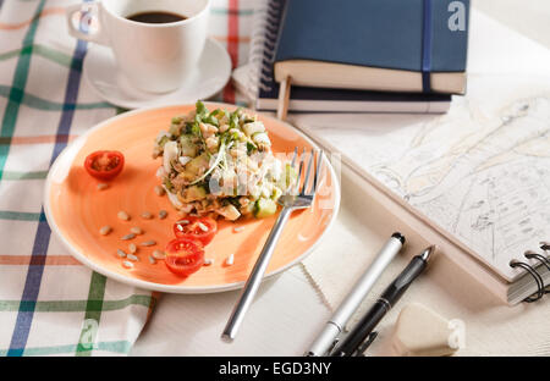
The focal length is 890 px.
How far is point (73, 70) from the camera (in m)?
0.92
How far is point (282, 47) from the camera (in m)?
0.84
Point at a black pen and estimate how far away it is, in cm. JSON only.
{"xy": [381, 307], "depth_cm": 67.4}
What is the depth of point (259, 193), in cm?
72.8
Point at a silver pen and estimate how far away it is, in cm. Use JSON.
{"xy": [356, 297], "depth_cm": 68.2}
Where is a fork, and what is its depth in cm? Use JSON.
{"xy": [273, 238], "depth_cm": 69.7}
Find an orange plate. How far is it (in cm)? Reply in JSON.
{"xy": [139, 197], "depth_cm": 75.4}
